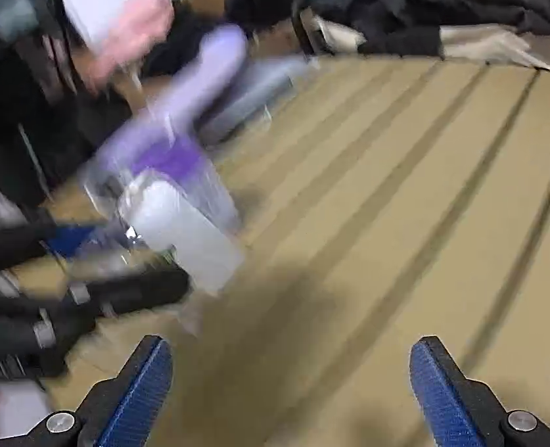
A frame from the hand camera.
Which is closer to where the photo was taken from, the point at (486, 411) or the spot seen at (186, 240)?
That's the point at (486, 411).
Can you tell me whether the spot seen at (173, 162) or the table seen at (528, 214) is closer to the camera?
It looks like the table is nearer.
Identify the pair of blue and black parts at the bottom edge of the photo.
gripper fingers
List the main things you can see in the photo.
striped tan surface, gripper fingers, black mechanical part, blurry purple and white items, dark fabric-like items
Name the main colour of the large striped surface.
tan
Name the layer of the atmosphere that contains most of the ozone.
the stratosphere
